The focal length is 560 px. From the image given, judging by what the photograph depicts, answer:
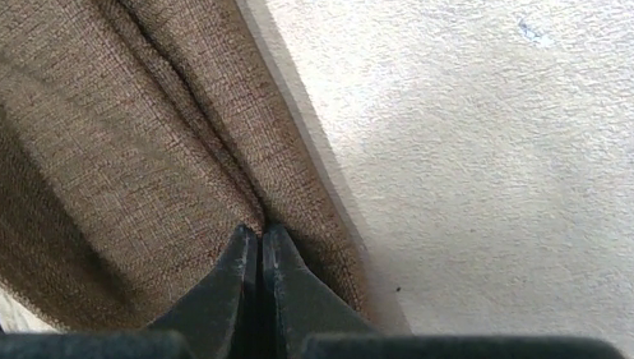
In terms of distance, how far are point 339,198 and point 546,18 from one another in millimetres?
62

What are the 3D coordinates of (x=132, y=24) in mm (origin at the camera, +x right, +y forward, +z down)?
(-47, 136, -39)

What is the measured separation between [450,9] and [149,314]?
0.404 feet

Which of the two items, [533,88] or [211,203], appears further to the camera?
[211,203]

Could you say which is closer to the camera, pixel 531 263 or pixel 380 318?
pixel 531 263

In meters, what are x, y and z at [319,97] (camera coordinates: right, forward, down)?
(0.000, 0.137, -0.020)

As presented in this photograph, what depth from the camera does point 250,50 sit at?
13.5cm

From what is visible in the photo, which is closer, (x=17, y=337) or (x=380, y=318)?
(x=17, y=337)

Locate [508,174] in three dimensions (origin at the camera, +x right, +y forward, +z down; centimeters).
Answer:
(4.1, 12.5, -0.1)

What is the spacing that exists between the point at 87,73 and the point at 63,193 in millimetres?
41

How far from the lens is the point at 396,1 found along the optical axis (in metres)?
0.122

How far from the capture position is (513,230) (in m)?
0.129

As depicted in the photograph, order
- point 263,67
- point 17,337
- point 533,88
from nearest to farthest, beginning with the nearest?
point 17,337, point 533,88, point 263,67

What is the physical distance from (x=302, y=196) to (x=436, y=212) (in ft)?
0.107

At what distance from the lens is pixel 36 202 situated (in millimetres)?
162

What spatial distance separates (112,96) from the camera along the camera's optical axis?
140 mm

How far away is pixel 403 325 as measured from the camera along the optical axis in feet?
0.492

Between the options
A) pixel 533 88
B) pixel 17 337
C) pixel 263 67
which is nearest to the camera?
pixel 17 337

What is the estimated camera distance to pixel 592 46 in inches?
4.34

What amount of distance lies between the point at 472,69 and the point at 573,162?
0.092 feet

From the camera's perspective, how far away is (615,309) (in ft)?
0.414

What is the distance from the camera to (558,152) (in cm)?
11.9

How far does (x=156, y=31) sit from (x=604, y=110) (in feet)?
0.333
